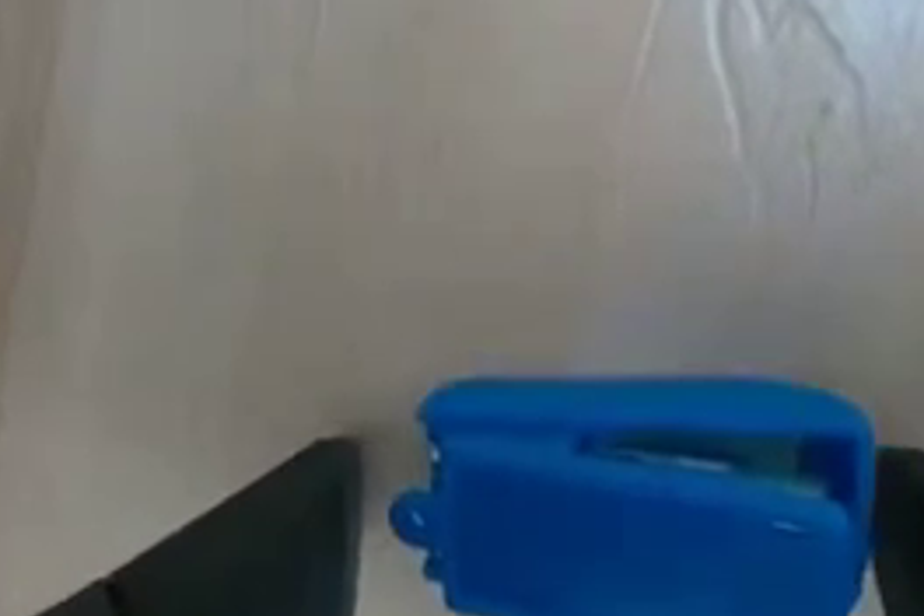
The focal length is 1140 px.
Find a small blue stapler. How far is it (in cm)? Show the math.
Location: (642, 530)
Endpoints: (429, 451), (868, 558)
Size in the image = √((868 − 429)² + (558 − 451)²) = 452 px
Real size ≈ 3.7 cm
Distance = focal length × real size / size in the image = 1140 × 3.7 / 452 = 9.3 cm
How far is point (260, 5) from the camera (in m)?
0.099
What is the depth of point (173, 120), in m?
0.102
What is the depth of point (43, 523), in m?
0.112
